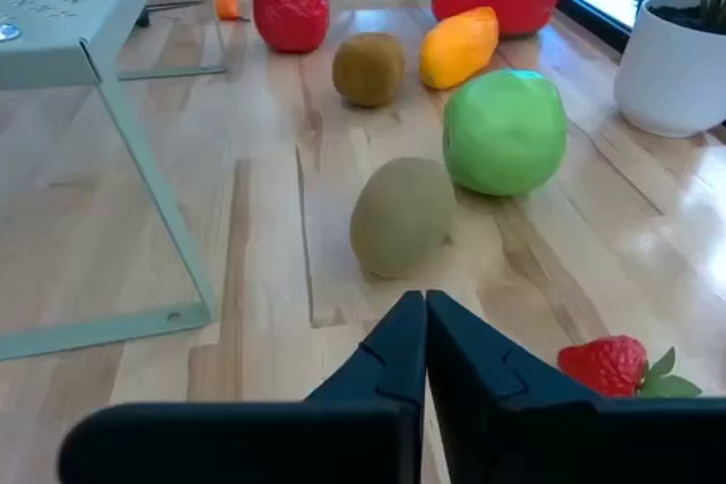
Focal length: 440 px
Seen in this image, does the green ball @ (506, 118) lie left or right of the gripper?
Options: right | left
right
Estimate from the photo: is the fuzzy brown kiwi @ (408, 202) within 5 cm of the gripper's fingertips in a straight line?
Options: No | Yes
No
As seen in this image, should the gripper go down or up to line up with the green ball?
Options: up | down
up
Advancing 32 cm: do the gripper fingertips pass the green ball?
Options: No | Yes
Yes
